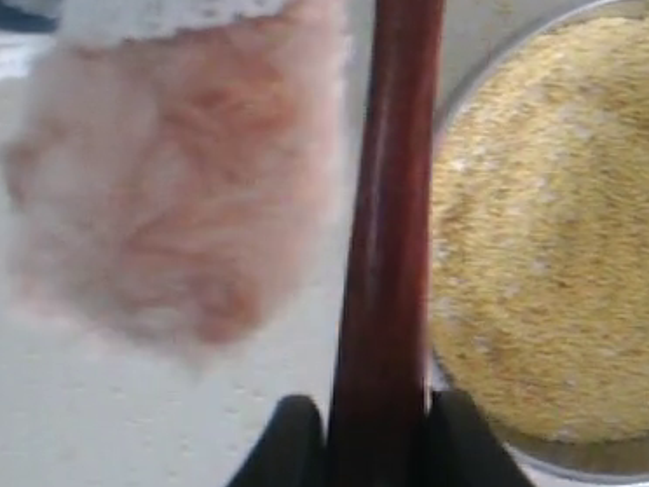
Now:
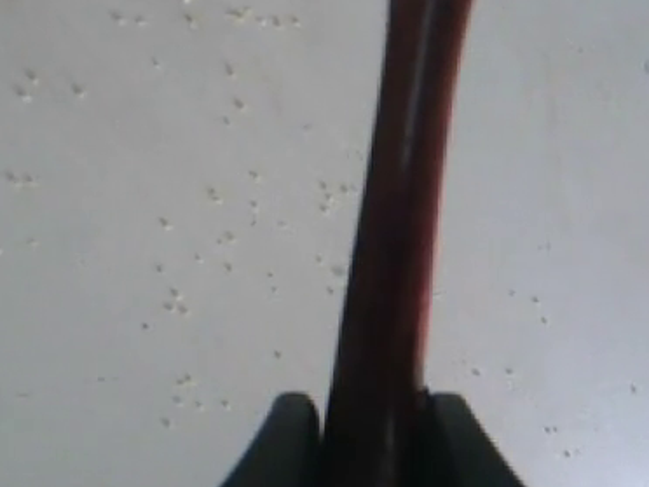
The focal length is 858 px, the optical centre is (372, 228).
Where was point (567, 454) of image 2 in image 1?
out of view
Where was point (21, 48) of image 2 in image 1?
out of view
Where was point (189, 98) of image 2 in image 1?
out of view
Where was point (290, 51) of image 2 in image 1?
out of view
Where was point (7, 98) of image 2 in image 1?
out of view
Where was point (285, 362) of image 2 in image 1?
out of view
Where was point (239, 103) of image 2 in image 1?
out of view
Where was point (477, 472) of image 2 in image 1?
on the gripper
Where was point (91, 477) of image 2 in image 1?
out of view
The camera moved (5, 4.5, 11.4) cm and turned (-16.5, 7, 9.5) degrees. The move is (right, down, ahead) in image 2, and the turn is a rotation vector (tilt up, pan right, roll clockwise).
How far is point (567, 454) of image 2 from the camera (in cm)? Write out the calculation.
Match in image 1: out of view, so can't triangulate
Estimated depth ≈ 31.5 cm
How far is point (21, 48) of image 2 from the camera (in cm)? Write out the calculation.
Match in image 1: out of view, so can't triangulate
Estimated depth ≈ 20.3 cm
